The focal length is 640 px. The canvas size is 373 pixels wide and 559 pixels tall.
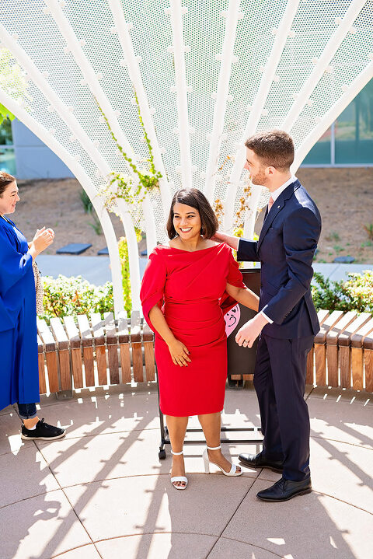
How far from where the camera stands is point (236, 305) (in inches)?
162

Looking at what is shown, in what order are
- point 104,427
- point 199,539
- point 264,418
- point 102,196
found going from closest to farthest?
point 199,539
point 264,418
point 104,427
point 102,196

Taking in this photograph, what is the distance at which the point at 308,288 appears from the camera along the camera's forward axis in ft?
11.5

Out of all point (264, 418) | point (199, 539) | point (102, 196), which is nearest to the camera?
point (199, 539)

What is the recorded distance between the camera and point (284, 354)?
3.55m

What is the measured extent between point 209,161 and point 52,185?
548 inches

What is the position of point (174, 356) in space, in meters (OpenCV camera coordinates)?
(-0.07, 0.44, 3.70)

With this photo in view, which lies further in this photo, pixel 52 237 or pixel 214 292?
pixel 52 237

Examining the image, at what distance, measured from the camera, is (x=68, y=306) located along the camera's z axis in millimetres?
6918

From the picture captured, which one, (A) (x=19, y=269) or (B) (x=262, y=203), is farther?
(B) (x=262, y=203)

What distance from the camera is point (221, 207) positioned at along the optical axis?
5.86m

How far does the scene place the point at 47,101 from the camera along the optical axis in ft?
17.8

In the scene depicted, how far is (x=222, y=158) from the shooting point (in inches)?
221

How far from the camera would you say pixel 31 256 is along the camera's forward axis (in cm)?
432

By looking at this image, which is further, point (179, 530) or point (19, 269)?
point (19, 269)

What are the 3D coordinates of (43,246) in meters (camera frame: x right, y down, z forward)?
(-0.96, -0.22, 4.31)

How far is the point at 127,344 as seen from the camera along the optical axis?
5168mm

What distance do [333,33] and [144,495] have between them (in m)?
3.51

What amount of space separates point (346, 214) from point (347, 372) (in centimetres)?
971

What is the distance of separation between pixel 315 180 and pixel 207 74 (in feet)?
38.3

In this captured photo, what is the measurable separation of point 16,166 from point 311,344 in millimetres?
17453

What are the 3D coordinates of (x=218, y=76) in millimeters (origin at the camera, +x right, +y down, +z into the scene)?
(255, -1601, 5070)

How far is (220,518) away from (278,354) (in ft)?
3.12
